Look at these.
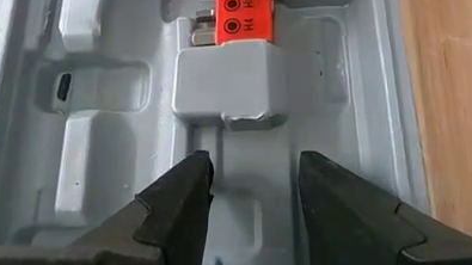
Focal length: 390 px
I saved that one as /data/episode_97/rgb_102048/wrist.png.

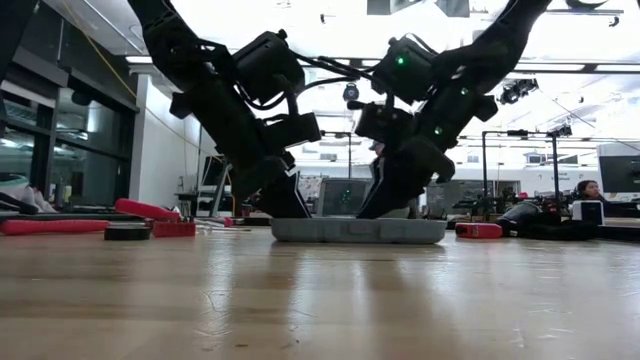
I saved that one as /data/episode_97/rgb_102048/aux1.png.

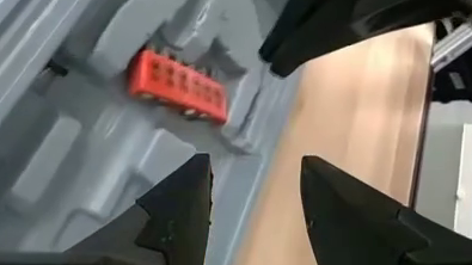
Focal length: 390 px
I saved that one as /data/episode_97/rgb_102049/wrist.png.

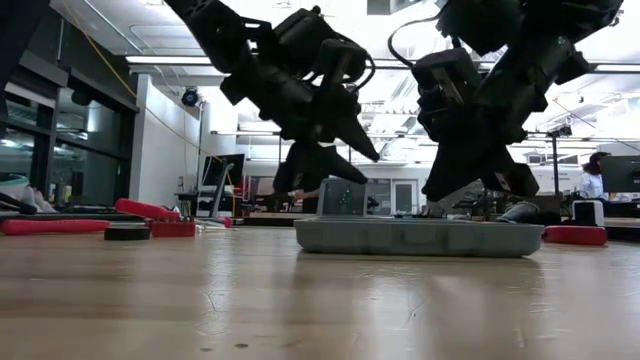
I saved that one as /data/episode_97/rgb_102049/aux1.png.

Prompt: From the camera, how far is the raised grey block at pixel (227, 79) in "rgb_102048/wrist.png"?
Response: 0.105 metres

